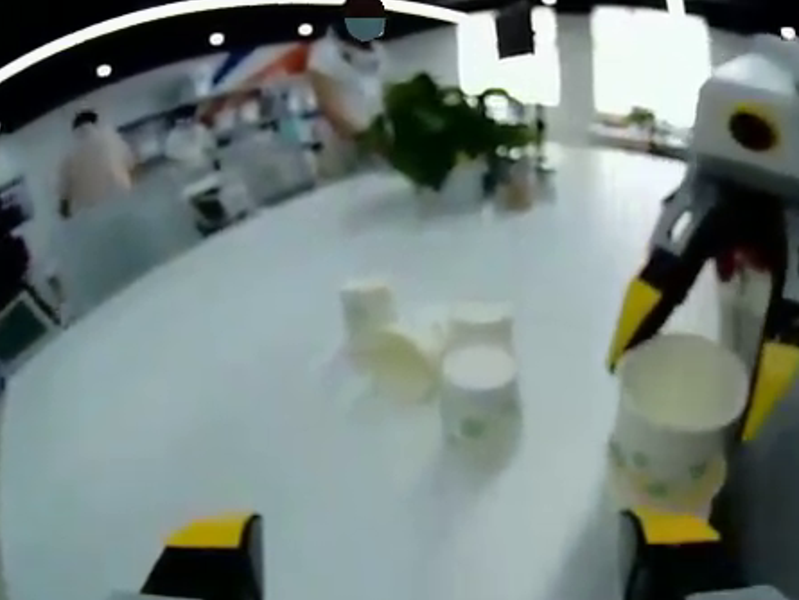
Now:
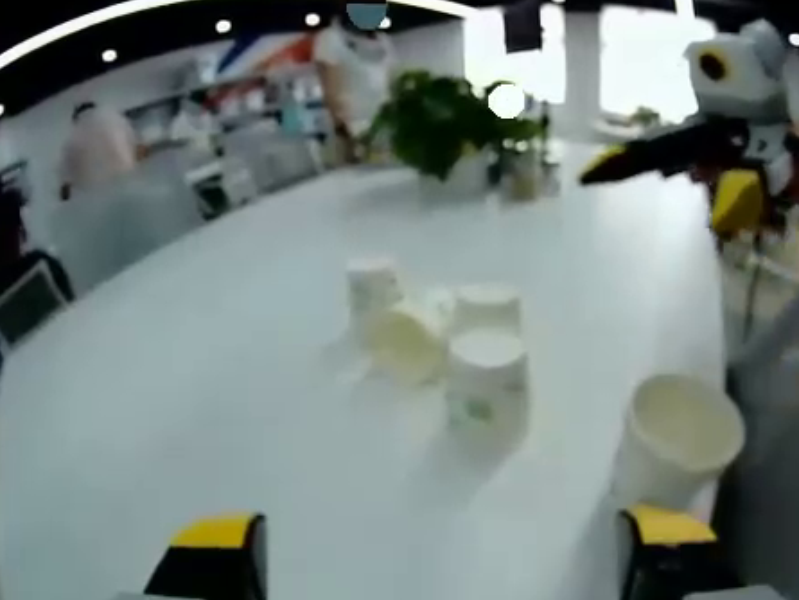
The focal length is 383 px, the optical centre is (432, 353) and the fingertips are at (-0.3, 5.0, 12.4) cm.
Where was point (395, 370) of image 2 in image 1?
[392, 387]
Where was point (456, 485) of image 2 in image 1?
[450, 502]
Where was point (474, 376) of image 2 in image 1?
[467, 398]
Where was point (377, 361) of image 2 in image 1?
[374, 379]
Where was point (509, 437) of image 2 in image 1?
[501, 452]
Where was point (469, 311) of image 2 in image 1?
[462, 331]
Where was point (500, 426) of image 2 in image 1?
[492, 443]
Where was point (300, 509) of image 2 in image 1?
[298, 520]
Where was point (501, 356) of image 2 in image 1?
[492, 379]
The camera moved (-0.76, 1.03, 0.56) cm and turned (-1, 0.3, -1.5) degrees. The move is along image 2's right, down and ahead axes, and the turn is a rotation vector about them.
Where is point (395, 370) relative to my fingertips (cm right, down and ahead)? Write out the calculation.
In image 1: (392, 387)
Lens distortion: small
With the camera's turn undone = (392, 387) rotated by (1, -0.3, 1.5) degrees = (389, 379)
Disparity in y = 379 − 370 = 9 px, too small to triangulate
Depth by eye ≈ 35.7 cm
Right of the camera = (x − centre x) × depth / focal length = (395 − 432) × 35.7 / 383 = -3.4 cm
Down from the camera = (y − centre y) × depth / focal length = (370 − 353) × 35.7 / 383 = 1.6 cm
Offset = (right, down, depth) − fingertips = (-3.4, 1.6, 35.7) − (-0.3, 5.0, 12.4) = (-3.1, -3.4, 23.3) cm
Between the fingers? no
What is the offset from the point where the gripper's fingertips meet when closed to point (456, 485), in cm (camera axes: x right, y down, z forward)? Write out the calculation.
In image 1: (450, 502)
Lens distortion: too large to triangulate
Depth by eye ≈ 26.5 cm
Right of the camera ≈ 1.8 cm
Down from the camera ≈ 9.5 cm
Offset = (right, down, depth) − fingertips = (1.8, 9.5, 26.5) − (-0.3, 5.0, 12.4) = (2.1, 4.5, 14.1) cm
Between the fingers? no
